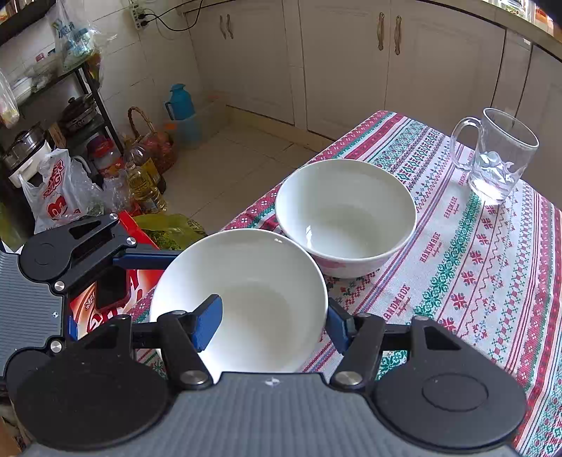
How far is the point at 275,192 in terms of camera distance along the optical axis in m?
0.28

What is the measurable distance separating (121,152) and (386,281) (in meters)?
1.27

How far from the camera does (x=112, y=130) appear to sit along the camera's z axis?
3.191ft

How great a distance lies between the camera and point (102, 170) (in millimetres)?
1054

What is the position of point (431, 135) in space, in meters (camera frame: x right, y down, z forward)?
(0.244, -0.161, 0.323)

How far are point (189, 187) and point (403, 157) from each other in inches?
41.88

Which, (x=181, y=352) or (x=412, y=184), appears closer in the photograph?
(x=181, y=352)

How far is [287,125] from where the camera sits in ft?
4.05

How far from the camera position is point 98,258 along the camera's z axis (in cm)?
14.4

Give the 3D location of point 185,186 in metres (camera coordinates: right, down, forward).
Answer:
(-0.416, -0.266, 1.199)

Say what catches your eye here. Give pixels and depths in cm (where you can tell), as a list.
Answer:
- blue thermos (183, 113): 127.3 cm
- glass mug (499, 158)

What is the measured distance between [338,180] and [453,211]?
0.466 ft

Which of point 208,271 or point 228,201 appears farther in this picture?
point 228,201

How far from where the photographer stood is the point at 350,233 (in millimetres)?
235

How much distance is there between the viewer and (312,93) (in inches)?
39.04

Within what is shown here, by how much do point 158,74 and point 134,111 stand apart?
10.52 inches

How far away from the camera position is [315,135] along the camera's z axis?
3.793ft
